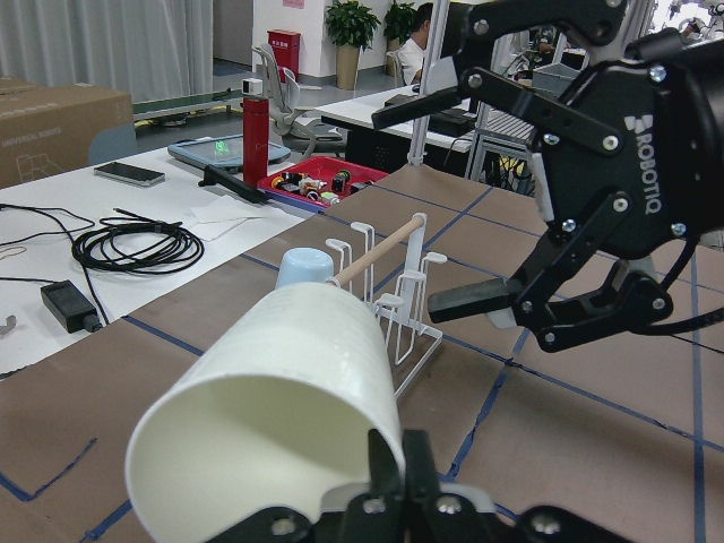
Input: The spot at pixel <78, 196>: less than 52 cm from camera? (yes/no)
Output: no
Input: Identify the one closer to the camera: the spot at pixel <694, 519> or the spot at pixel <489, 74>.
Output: The closer one is the spot at pixel <489, 74>.
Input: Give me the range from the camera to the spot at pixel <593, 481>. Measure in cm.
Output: Around 56.9 cm.
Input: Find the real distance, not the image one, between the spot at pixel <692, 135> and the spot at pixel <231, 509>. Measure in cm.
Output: roughly 21.2 cm
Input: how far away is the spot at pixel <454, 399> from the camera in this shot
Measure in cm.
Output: I'd say 65.2 cm.
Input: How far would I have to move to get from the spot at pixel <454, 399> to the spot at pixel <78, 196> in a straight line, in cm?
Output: About 98.8 cm apart.
